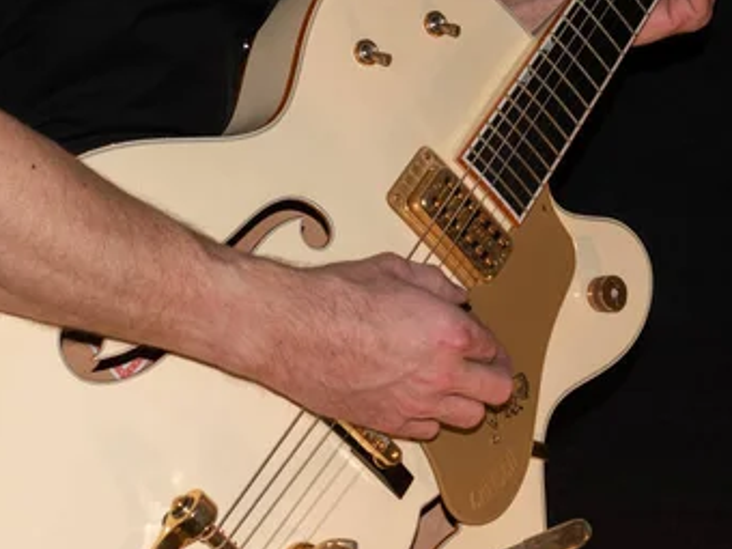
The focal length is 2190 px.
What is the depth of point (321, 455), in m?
1.182
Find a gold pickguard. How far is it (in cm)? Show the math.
Pixel: (524, 339)
Opposite edges: (468, 519), (545, 192)
Size in pixels = √((545 - 468)² + (519 - 192)²) = 336 px
Actual size ≈ 20.0 cm
Distance from the camera = focal length · actual size / size in pixels = 2190 · 20.0 / 336 = 130.4 cm
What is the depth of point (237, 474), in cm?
112.6
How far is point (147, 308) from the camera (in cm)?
110.4
